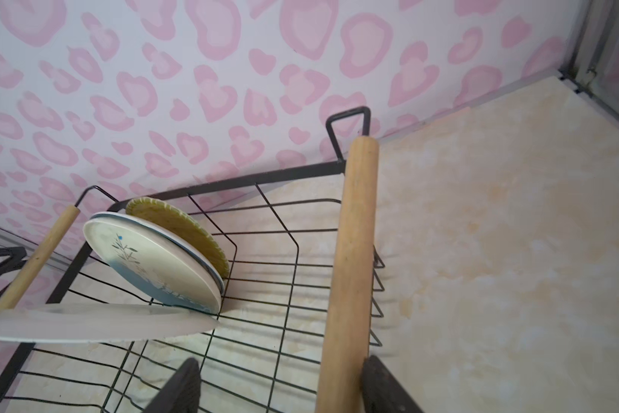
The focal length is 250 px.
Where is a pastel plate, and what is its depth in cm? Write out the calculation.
Pixel: (132, 242)
Edges: (89, 220), (219, 309)
Span in pixels = sqrt((219 - 89)^2 + (309 - 220)^2) = 158 px
Physical span: about 18.0 cm
Distance from the camera = focal length * physical span / span in pixels = 250 * 18.0 / 158 = 28.5 cm
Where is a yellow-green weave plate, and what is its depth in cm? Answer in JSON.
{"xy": [152, 209], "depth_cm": 30.7}
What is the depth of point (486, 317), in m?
0.24
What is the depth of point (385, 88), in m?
0.37
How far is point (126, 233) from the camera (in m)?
0.28
